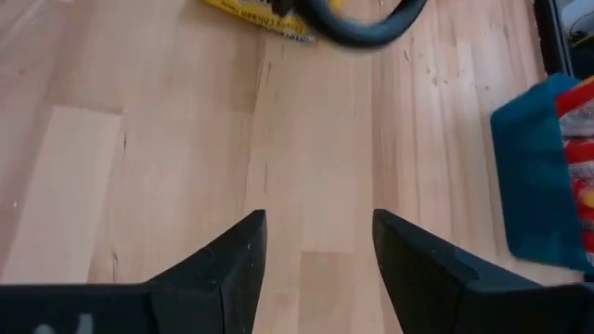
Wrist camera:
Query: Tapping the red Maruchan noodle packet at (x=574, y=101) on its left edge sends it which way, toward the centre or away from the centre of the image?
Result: Away from the centre.
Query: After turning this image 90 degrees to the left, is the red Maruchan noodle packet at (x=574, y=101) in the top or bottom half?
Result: Top.
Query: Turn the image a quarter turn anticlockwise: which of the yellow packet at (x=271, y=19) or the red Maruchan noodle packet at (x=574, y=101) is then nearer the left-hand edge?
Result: The yellow packet.
